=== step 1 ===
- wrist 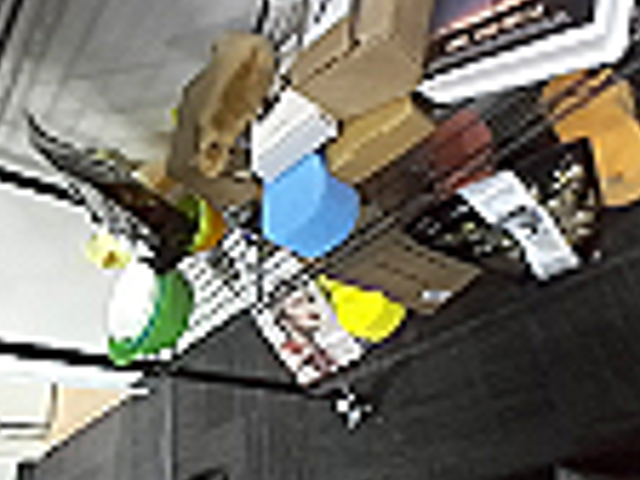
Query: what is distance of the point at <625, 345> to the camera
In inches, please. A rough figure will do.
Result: roughly 35 inches
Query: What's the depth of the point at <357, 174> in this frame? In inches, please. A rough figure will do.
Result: roughly 23 inches
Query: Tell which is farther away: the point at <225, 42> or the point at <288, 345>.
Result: the point at <288, 345>
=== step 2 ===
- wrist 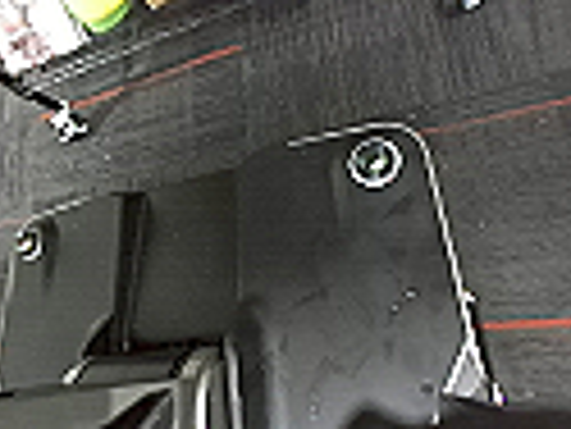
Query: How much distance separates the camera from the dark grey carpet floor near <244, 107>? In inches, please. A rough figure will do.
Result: roughly 34 inches
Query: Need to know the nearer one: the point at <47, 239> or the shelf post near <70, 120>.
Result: the point at <47, 239>
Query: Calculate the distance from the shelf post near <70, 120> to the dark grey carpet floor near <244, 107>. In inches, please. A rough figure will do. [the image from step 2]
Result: roughly 17 inches
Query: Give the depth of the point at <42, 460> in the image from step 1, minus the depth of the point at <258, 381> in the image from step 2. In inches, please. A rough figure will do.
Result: 97 inches
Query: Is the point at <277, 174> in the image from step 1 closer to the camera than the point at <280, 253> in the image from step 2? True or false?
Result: false
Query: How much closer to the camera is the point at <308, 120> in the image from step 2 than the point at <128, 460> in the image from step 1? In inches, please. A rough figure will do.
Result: 51 inches
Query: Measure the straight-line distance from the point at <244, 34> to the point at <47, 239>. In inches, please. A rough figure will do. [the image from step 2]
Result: roughly 24 inches
